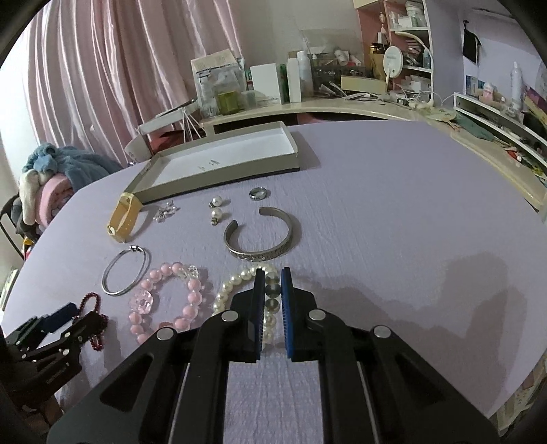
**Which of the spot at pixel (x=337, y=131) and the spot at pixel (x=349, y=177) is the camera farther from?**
The spot at pixel (x=337, y=131)

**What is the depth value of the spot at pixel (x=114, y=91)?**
0.740 m

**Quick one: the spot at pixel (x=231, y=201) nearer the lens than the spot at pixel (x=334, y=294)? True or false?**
False

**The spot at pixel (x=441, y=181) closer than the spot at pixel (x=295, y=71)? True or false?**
True

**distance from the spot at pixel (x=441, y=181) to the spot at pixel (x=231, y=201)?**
0.299 m

